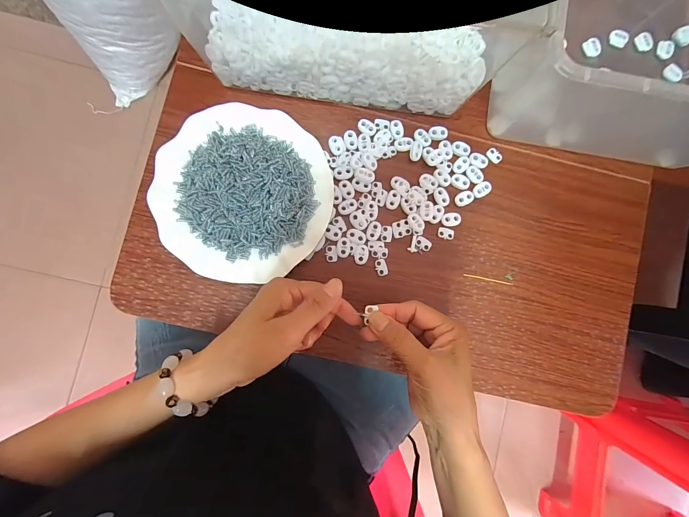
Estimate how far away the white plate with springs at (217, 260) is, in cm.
32.3
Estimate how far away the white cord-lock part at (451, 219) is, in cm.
34.5
